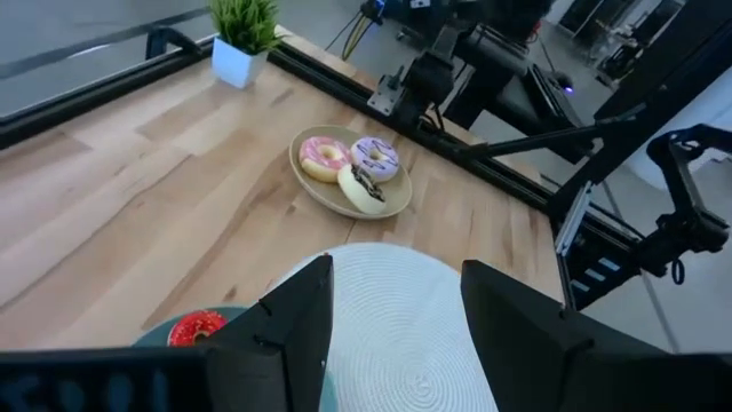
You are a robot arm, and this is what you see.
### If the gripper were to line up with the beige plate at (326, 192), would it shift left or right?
left

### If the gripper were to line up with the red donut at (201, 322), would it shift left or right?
left

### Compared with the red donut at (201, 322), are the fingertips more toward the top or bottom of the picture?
top

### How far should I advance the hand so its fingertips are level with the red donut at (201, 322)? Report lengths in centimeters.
~18 centimeters

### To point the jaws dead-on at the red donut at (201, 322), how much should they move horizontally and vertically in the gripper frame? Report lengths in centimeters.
16 centimeters left, then 15 centimeters down

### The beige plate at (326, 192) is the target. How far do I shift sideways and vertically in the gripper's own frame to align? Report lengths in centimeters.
7 centimeters left, then 11 centimeters down

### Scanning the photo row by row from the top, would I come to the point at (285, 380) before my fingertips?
no

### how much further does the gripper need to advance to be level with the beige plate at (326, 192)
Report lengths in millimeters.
~415 millimeters

